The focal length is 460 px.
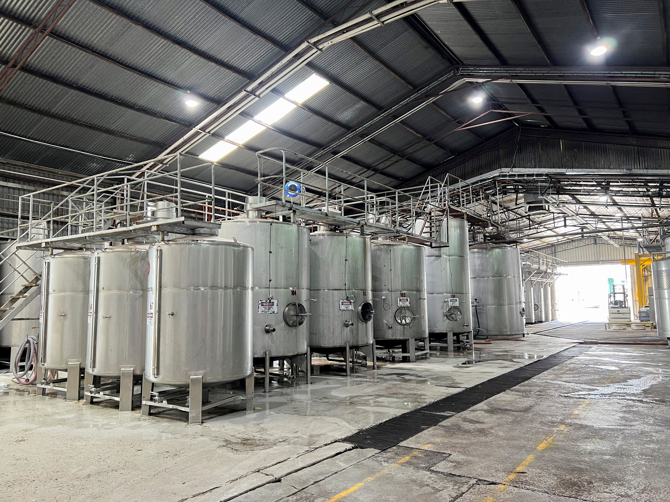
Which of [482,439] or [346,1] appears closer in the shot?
[482,439]

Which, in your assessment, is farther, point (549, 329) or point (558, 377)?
point (549, 329)

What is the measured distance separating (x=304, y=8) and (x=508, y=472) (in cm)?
1368

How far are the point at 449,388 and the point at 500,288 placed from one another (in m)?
14.5

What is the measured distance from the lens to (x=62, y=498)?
4762 millimetres

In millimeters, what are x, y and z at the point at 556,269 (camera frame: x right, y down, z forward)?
(22148, 1849, 45969)

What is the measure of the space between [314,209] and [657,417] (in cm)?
821

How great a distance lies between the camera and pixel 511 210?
3291cm

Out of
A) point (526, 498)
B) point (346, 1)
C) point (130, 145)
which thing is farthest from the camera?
point (130, 145)

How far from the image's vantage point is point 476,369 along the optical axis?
44.0ft

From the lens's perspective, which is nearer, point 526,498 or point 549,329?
point 526,498

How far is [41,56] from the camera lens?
13172mm

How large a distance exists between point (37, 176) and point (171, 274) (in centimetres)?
1193

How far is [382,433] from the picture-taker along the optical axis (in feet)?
23.0

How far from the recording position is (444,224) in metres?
18.5

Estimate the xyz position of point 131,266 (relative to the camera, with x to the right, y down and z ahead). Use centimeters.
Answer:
(-417, 32, 943)

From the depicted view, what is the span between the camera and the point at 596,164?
2192 centimetres

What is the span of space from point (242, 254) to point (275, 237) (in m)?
2.13

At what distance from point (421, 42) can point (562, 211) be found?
21642 millimetres

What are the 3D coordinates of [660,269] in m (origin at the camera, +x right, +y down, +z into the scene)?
(12.63, 0.71, 17.88)

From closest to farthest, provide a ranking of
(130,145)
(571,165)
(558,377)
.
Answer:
(558,377) → (130,145) → (571,165)

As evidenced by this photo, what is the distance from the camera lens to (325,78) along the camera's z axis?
1727 centimetres

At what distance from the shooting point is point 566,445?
6.37 metres
